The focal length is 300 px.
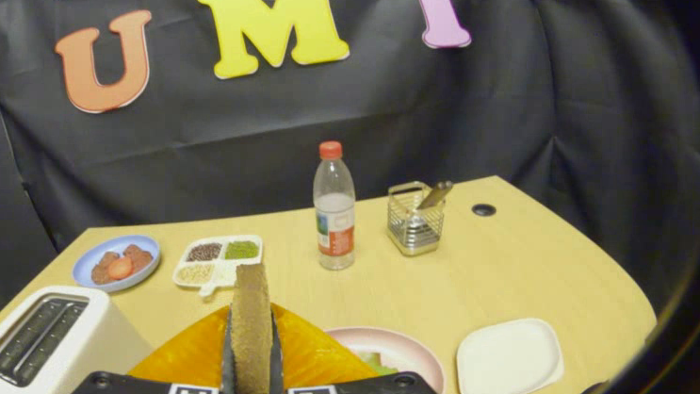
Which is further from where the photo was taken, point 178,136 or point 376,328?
point 178,136

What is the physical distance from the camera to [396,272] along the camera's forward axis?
508 mm

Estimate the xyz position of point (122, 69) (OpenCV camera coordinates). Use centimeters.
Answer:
(-59.0, -40.0, 57.8)

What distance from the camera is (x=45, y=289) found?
183 mm

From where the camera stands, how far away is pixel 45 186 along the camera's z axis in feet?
1.926

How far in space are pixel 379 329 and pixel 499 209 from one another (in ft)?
1.536

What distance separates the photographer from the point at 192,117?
2.288 ft

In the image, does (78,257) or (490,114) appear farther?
(490,114)

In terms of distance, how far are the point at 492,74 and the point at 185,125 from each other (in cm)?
94.4

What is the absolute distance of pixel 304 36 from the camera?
69.3cm

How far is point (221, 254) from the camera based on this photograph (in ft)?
1.760

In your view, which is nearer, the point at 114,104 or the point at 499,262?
the point at 499,262

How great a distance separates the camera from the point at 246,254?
54.0 centimetres

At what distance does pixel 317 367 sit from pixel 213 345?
0.041 meters

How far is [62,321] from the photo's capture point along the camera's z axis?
15.7 cm

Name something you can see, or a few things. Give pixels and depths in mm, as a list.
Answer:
- table [500, 280]: 448 mm

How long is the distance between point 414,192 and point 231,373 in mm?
539

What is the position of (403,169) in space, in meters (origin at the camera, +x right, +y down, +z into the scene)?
(0.166, -0.092, 0.910)
